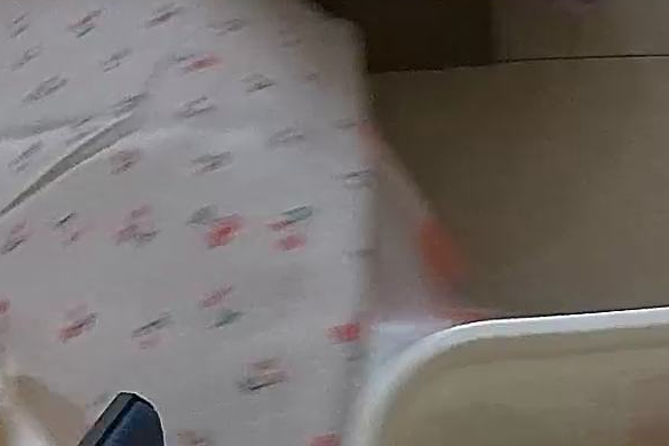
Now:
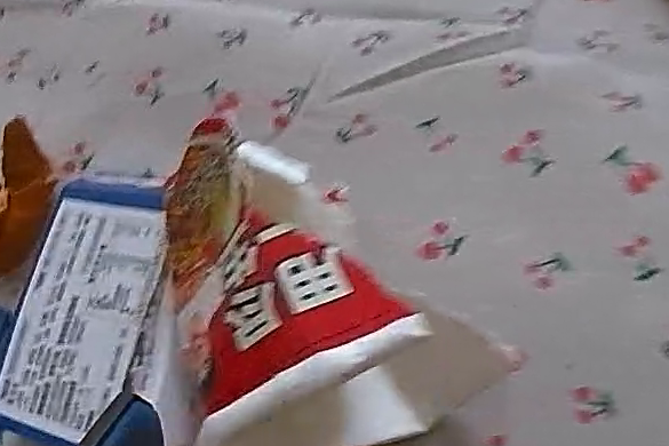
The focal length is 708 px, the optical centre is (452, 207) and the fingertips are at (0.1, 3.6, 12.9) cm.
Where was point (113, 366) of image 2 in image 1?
out of view
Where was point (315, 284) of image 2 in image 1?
out of view
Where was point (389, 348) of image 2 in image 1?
out of view
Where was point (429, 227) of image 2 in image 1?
[64, 313]
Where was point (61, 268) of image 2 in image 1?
out of view
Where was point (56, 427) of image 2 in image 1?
out of view
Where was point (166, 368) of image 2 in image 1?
out of view
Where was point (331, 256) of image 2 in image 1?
out of view
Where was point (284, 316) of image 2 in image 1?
out of view
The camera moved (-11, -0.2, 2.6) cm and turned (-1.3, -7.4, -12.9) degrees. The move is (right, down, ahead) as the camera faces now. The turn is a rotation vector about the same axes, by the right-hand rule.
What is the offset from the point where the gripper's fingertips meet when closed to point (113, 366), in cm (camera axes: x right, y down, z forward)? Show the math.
In image 1: out of view, so can't triangulate
Depth: about 19.5 cm
Right of the camera: about -10.4 cm
Down from the camera: about 4.9 cm
Offset = (right, down, depth) - fingertips = (-10.4, 4.9, 19.5) - (0.1, 3.6, 12.9) = (-10.5, 1.3, 6.6) cm
Between the fingers? no
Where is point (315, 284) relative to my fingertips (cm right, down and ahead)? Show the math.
In image 1: out of view, so can't triangulate
Depth: about 15.9 cm
Right of the camera = (x - centre x) * depth / focal length = (315 - 452) * 15.9 / 708 = -3.1 cm
Down from the camera = (y - centre y) * depth / focal length = (284 - 207) * 15.9 / 708 = 1.7 cm
Offset = (right, down, depth) - fingertips = (-3.1, 1.7, 15.9) - (0.1, 3.6, 12.9) = (-3.2, -1.9, 3.0) cm
Between the fingers? no
